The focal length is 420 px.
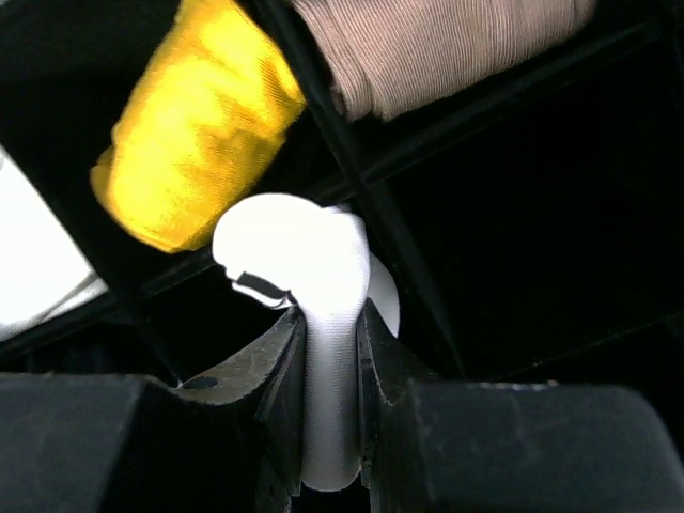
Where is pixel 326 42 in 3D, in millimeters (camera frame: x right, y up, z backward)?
(-7, 59, -115)

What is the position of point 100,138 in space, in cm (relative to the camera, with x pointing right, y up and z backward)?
(-8.8, 4.1, -14.6)

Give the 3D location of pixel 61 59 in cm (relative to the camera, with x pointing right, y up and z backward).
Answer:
(-8.5, 5.8, -12.3)

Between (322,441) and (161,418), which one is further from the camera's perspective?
(322,441)

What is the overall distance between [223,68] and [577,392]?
119 millimetres

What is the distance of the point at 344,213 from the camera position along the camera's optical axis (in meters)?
0.127

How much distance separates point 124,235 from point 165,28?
0.069m

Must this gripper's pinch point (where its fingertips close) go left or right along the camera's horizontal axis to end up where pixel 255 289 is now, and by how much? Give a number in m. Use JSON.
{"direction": "left", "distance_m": 0.023}

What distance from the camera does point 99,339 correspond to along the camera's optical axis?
0.169 metres

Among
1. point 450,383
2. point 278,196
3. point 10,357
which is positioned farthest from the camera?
point 10,357

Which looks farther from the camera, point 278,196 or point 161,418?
point 278,196

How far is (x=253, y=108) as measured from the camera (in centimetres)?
12.8

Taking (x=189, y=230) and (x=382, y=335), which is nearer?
(x=382, y=335)

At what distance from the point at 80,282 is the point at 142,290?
3.9 cm

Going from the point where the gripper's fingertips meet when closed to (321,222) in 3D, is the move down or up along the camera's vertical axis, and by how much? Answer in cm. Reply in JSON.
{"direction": "up", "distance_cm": 2.8}

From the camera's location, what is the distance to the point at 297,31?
4.50 inches

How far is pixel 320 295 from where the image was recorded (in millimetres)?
125

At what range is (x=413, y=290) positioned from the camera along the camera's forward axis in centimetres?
13.3

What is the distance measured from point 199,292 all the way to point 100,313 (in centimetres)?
3.4

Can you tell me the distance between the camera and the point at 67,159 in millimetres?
135

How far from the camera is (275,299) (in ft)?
0.408

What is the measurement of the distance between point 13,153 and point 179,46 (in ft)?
0.192

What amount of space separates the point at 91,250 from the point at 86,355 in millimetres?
57

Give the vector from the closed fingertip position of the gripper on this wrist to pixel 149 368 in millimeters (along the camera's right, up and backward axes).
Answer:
(-77, -28, -22)

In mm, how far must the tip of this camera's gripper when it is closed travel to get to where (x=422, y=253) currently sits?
48

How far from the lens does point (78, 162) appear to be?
0.138m

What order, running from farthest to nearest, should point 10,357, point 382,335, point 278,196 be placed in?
1. point 10,357
2. point 278,196
3. point 382,335
